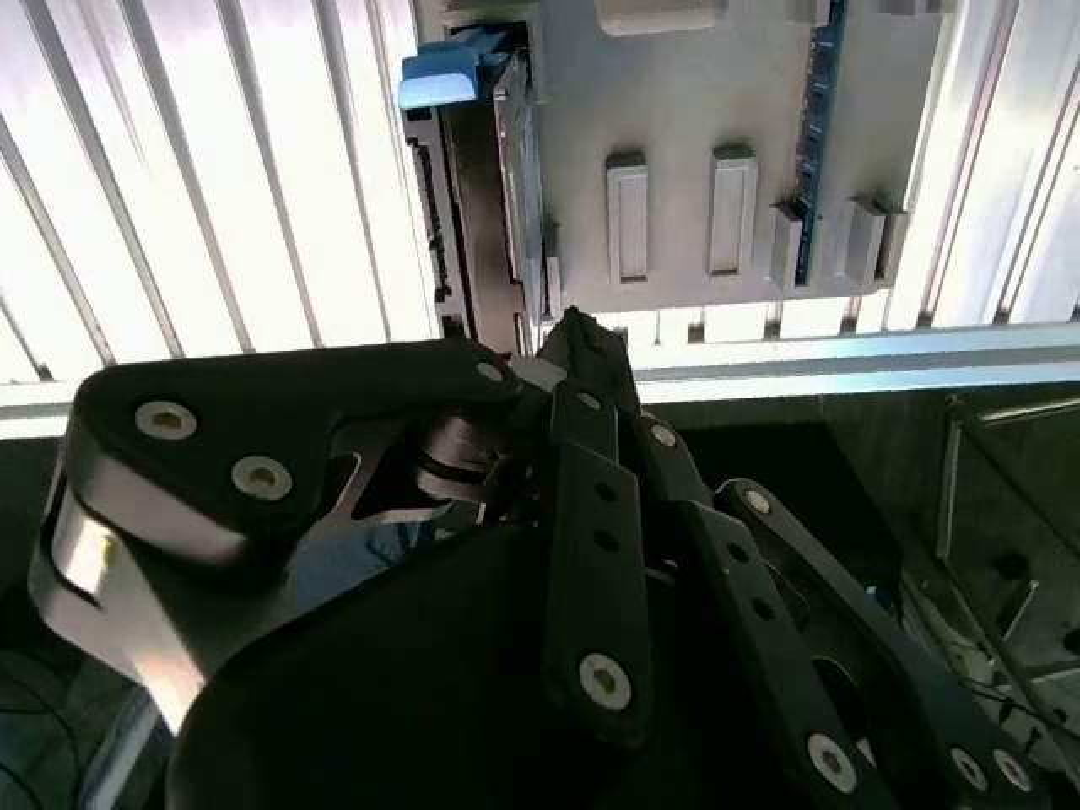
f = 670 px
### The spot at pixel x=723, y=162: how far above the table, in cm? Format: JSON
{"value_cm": 1.6}

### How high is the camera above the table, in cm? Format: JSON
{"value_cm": 30.9}

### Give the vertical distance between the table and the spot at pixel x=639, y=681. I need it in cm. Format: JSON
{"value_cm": 27.0}

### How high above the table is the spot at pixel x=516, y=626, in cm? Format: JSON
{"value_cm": 26.1}

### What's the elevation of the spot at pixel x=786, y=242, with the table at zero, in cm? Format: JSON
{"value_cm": 2.5}

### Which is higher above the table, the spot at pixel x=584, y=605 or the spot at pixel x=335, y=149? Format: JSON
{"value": "spot at pixel x=584, y=605"}

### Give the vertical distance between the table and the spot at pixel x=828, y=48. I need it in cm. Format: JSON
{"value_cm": 2.0}

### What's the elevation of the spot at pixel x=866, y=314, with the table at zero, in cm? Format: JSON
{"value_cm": 0.0}

